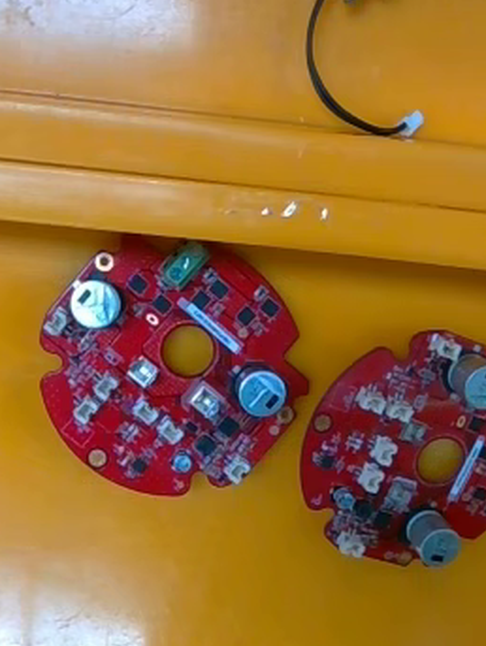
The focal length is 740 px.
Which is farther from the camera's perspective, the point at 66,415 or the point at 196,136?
the point at 66,415

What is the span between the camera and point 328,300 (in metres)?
0.267

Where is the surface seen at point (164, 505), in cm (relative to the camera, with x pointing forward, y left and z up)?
(28.2, 3.0, -7.1)

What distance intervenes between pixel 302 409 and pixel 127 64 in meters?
0.134

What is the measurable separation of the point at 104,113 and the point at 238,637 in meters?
0.211

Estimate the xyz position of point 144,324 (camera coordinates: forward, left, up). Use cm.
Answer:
(26.0, 3.5, -0.1)

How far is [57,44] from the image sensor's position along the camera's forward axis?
0.817 ft

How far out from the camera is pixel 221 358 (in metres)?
0.266

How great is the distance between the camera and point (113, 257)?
25.8 centimetres

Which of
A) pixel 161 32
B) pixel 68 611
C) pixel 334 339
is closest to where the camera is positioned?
pixel 161 32

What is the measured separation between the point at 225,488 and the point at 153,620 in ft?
0.215

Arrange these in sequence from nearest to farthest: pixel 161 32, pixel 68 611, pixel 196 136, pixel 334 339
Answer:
pixel 196 136
pixel 161 32
pixel 334 339
pixel 68 611

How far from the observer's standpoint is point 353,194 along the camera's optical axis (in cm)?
19.7

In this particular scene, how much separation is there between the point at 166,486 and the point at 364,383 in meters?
0.080

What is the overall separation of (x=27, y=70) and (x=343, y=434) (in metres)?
0.164

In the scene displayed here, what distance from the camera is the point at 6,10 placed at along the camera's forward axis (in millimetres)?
247

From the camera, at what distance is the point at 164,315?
26.1 cm

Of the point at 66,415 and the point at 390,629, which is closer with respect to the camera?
the point at 66,415

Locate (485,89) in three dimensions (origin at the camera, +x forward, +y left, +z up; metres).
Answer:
(0.254, -0.082, 0.078)

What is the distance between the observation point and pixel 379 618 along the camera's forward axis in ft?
0.965

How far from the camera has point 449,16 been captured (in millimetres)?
249

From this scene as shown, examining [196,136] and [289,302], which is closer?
[196,136]

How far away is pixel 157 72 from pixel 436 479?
0.177 metres
